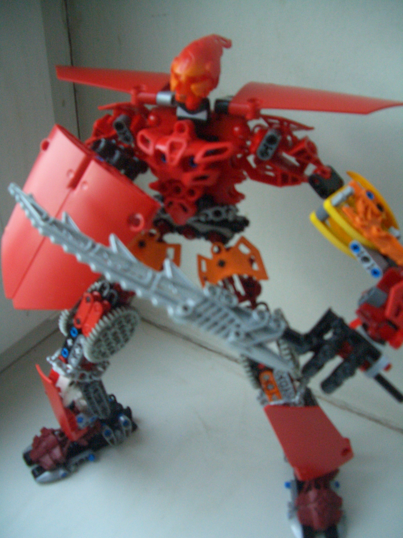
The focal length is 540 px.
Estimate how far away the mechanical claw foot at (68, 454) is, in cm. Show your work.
Edges: (27, 465), (130, 409)
Real size ≈ 7.6 cm
Size in the image = √((130 - 27)² + (465 - 409)²) = 117 px
Distance from the camera = focal length × real size / size in the image = 540 × 7.6 / 117 = 35.1 cm
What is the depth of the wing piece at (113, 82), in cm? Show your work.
Edges: (56, 76), (168, 84)
Real size ≈ 6.6 cm
Size in the image = √((168 - 56)² + (84 - 76)²) = 112 px
Distance from the camera = focal length × real size / size in the image = 540 × 6.6 / 112 = 31.8 cm
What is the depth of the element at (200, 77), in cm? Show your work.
Edges: (214, 34), (187, 110)
Real size ≈ 4.1 cm
Size in the image = √((214 - 187)² + (110 - 34)²) = 81 px
Distance from the camera = focal length × real size / size in the image = 540 × 4.1 / 81 = 27.3 cm
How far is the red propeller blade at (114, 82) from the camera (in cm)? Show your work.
Edges: (57, 75), (168, 84)
Real size ≈ 6.6 cm
Size in the image = √((168 - 57)² + (84 - 75)²) = 111 px
Distance from the camera = focal length × real size / size in the image = 540 × 6.6 / 111 = 32.1 cm
